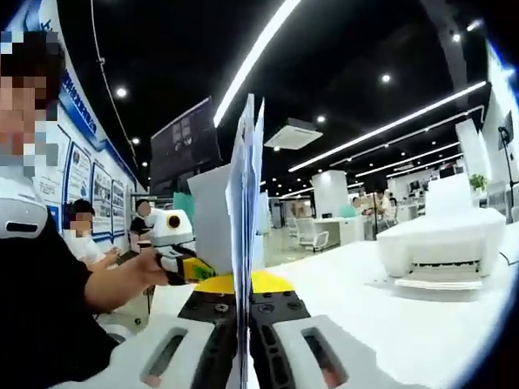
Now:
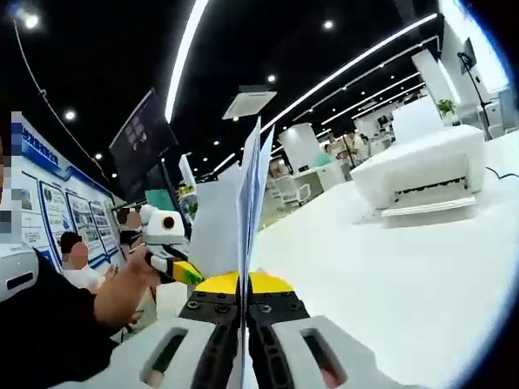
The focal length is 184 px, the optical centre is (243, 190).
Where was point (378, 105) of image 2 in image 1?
[414, 169]
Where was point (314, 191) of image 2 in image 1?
[331, 241]
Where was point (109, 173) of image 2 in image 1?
[140, 160]
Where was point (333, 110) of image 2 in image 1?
[371, 164]
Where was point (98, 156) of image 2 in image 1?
[136, 141]
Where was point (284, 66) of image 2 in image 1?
[335, 110]
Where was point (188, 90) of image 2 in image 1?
[239, 108]
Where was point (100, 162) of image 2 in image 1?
[136, 147]
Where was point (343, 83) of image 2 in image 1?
[387, 139]
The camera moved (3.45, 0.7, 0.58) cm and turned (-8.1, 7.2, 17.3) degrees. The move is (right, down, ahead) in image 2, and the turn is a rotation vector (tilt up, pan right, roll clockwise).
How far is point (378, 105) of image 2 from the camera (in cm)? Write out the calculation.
Match in image 1: (414, 169)
Lens distortion: too large to triangulate
Estimated depth ~ 460.1 cm
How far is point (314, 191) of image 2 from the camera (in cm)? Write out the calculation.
Match in image 1: (331, 241)
Lens distortion: too large to triangulate
Estimated depth ~ 394.2 cm
